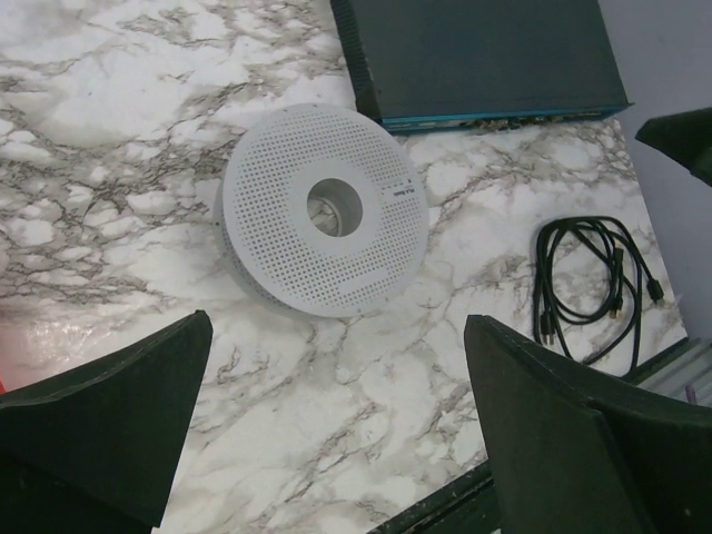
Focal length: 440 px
required lateral move for the marble ... Left
tool tip to the marble along axis ... 8.1 cm
